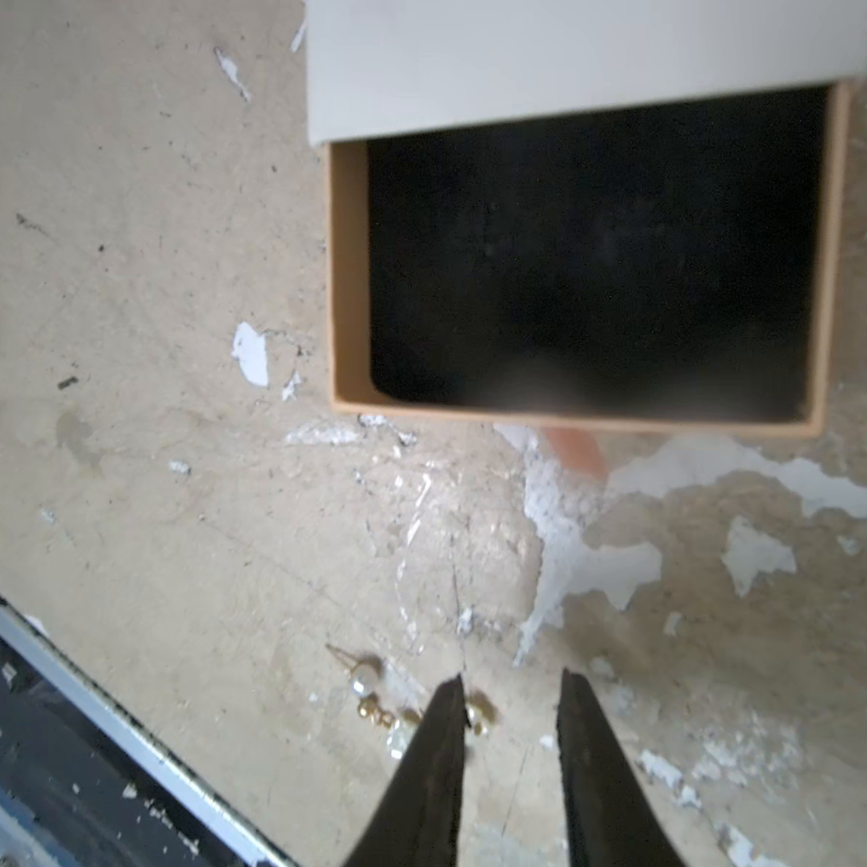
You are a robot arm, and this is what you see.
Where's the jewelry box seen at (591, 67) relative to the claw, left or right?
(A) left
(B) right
(B)
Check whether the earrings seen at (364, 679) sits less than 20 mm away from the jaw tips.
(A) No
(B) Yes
(A)
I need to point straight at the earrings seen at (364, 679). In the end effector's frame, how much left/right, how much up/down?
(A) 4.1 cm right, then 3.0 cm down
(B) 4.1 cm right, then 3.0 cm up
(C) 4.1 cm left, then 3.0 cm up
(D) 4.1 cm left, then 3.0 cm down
(D)
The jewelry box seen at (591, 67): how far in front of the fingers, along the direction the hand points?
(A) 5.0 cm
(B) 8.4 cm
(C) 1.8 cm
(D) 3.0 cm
(D)
